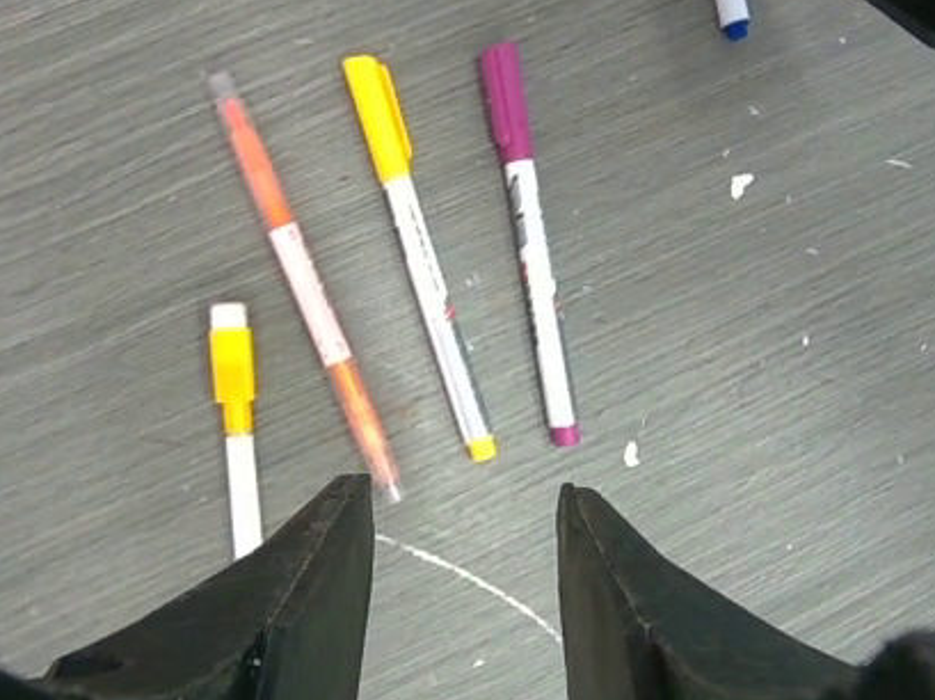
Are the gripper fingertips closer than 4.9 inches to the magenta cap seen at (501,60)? Nope
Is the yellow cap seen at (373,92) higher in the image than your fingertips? Yep
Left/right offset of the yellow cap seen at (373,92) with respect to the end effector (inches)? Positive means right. -1.2
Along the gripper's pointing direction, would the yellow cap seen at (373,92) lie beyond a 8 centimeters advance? Yep
